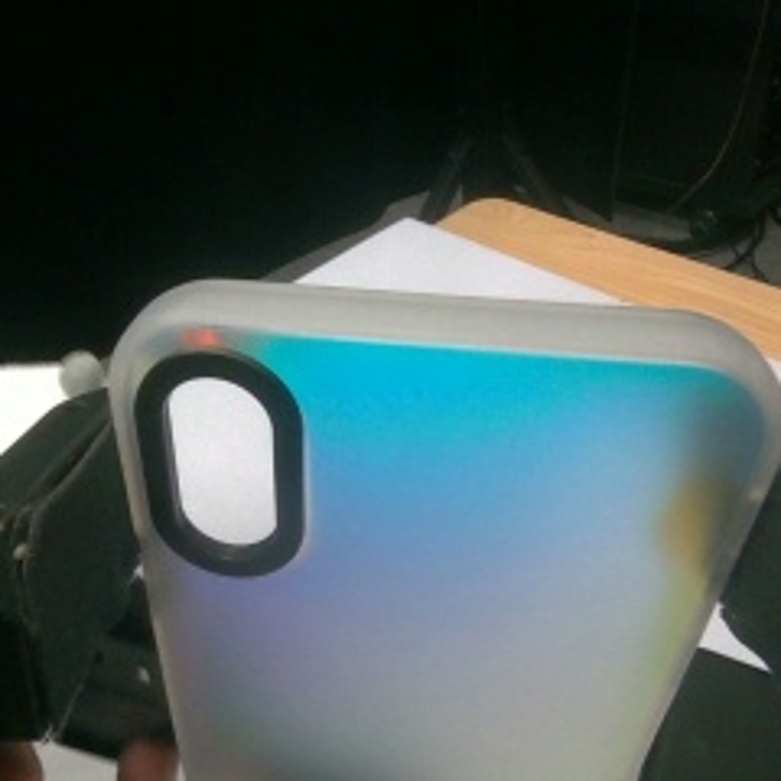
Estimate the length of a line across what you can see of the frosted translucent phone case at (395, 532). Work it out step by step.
True size ≈ 6.8 cm
Endpoints: (138, 532), (746, 532)
Size in the image = 746 - 138 = 608 px
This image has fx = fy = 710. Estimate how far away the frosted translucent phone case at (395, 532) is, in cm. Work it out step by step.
Depth = focal length × true size / size in the image = 710 × 6.8 / 608 = 7.9 cm
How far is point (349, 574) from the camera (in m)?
0.082
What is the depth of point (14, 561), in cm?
6.6
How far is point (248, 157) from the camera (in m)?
1.232
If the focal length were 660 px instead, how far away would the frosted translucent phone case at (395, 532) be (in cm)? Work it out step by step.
Depth = focal length × true size / size in the image = 660 × 6.8 / 608 = 7.4 cm
